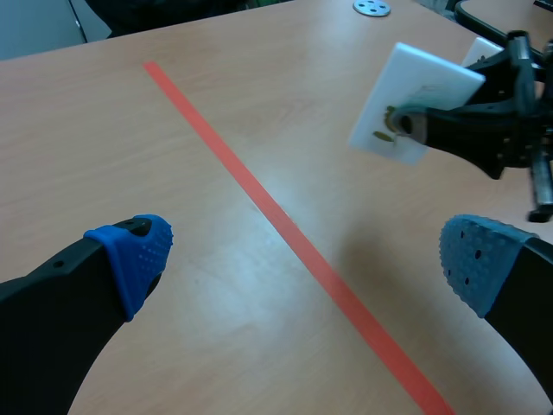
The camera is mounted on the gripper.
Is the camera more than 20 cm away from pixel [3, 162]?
yes
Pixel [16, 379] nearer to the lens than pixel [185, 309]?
yes
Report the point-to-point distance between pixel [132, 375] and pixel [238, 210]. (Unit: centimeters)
Approximately 16.6 cm.
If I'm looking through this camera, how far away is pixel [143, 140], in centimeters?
It's 38.3 cm away.
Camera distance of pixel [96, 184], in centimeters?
It's 34.3 cm away.
